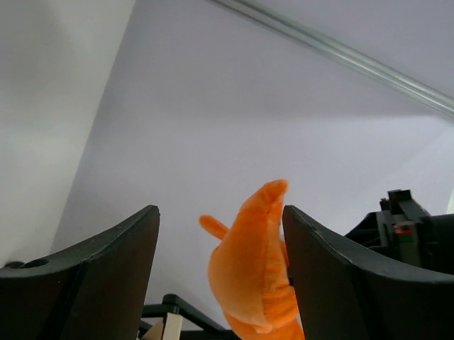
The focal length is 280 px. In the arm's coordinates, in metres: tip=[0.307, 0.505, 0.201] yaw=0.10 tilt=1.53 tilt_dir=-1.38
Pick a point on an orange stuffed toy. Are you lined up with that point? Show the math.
Orange stuffed toy: pixel (252, 290)
Where the gripper would land if lowered straight down: left of the image
Offset right in the image ≈ -0.034 m (measured in the arm's xy plane; from this camera angle, the point appears right of the landing spot)
Offset up in the image ≈ 0.025 m
Image right, in the arm's axes = (cos(yaw), sin(yaw)) = (cos(0.10), sin(0.10)) = (0.995, 0.100)
Image up, in the arm's axes = (-sin(yaw), cos(yaw)) = (-0.100, 0.995)
Move = offset right × image right + offset up × image up = -0.034 × (0.995, 0.100) + 0.025 × (-0.100, 0.995) = (-0.036, 0.021) m
Target = tip + move = (0.307, 0.505) + (-0.036, 0.021) = (0.271, 0.526) m
Distance to move = √((-0.036)² + 0.021²) = 0.042 m
Lined up (within 0.02 m)? 0.042 ≥ 0.02, so no
